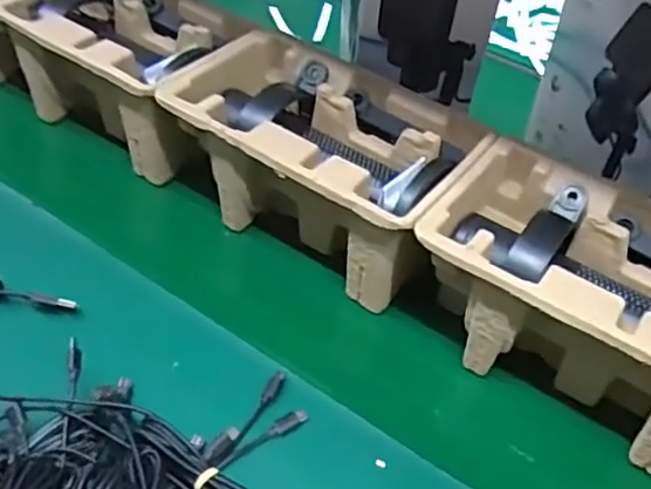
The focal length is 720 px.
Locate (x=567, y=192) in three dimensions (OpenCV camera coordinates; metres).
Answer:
(0.172, -0.037, 0.504)

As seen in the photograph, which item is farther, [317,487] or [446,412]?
[446,412]

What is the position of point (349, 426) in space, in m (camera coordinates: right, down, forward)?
(0.016, 0.118, 0.465)

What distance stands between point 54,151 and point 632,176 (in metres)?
0.518

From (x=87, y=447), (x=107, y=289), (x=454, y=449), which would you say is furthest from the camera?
(x=107, y=289)

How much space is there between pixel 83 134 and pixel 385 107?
0.294 metres

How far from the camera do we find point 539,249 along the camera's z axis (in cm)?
46.2

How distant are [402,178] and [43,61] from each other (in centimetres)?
33.3

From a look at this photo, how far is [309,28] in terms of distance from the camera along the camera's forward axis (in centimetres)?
85.7

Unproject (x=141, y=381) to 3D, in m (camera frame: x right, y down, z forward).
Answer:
(-0.122, 0.091, 0.480)

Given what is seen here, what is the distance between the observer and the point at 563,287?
42.8cm

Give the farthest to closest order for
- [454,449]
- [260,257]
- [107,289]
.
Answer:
[260,257] > [107,289] > [454,449]

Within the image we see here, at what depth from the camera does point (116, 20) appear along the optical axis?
0.658m

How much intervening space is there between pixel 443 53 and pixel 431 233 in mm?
245

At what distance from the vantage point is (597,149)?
602mm

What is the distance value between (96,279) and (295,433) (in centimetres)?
19.0

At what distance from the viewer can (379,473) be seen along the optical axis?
17.49 inches

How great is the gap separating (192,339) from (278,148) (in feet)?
0.482

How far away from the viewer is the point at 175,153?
23.41 inches

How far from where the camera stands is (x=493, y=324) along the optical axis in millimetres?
469

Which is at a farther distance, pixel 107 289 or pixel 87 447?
pixel 107 289

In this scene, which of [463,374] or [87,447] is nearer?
[87,447]

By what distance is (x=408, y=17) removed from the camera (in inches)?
23.87
